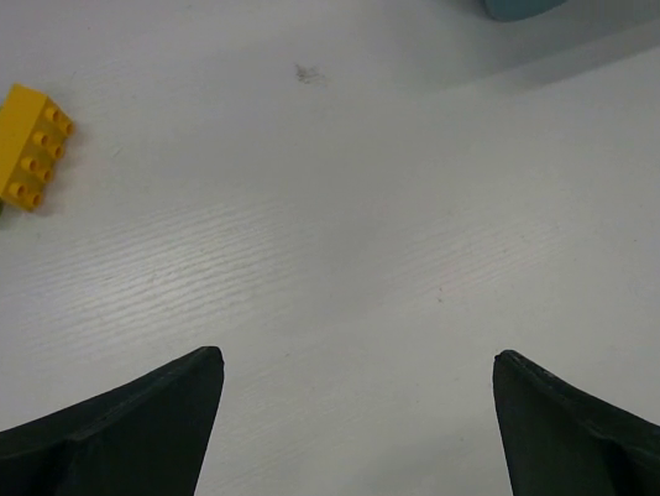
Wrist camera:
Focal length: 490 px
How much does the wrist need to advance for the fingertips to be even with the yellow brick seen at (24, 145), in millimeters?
about 152 millimeters

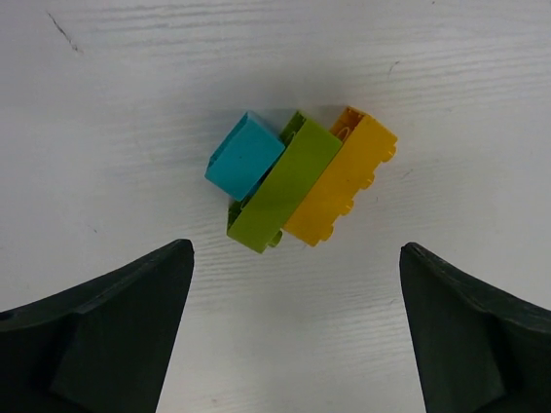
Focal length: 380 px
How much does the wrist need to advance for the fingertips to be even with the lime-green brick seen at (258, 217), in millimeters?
about 22 millimeters

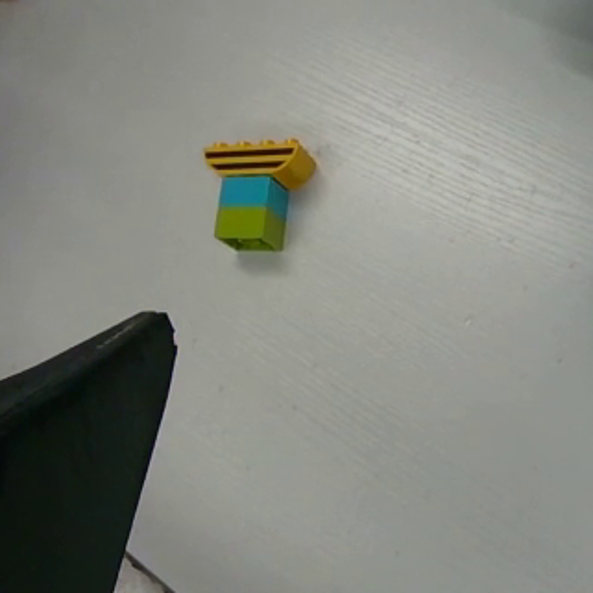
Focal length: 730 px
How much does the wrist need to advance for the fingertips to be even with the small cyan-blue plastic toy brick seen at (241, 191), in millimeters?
about 218 millimeters

